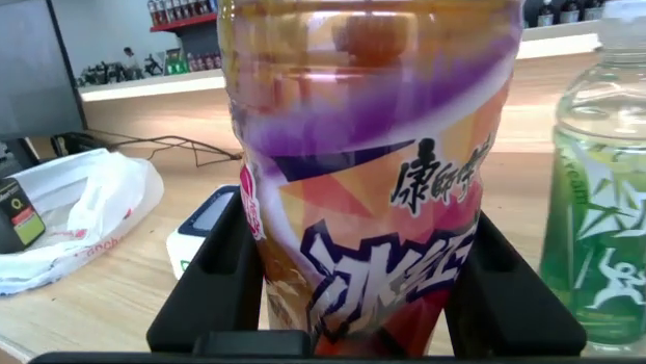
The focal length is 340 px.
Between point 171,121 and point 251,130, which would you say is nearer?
point 251,130

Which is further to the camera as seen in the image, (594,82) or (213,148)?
(213,148)

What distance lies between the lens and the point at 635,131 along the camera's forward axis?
169 mm

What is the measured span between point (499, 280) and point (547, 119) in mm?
517

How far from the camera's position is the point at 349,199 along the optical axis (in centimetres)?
6.7

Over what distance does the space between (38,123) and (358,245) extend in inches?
40.77

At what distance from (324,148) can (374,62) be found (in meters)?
0.017

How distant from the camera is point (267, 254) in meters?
0.084

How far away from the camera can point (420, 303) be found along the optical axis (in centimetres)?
8.2

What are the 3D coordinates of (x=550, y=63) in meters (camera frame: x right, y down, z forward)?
(0.307, -0.159, 0.455)

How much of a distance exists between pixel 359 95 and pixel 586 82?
0.630 feet

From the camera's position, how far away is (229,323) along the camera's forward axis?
67mm

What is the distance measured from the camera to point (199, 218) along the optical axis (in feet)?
1.260

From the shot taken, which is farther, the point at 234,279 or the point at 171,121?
the point at 171,121

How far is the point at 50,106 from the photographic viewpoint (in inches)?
31.34

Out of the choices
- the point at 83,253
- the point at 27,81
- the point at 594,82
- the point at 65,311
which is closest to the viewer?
the point at 594,82

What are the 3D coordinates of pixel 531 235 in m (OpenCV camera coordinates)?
(0.222, 0.057, 0.361)

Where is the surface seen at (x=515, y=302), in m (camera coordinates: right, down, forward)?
(0.040, 0.025, 0.071)

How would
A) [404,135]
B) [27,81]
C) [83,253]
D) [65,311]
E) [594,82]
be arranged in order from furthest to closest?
1. [27,81]
2. [83,253]
3. [65,311]
4. [594,82]
5. [404,135]

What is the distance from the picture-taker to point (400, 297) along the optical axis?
0.260 ft

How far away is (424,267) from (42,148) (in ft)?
3.894

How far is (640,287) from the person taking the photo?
199 mm

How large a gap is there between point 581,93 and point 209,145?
74.1 cm
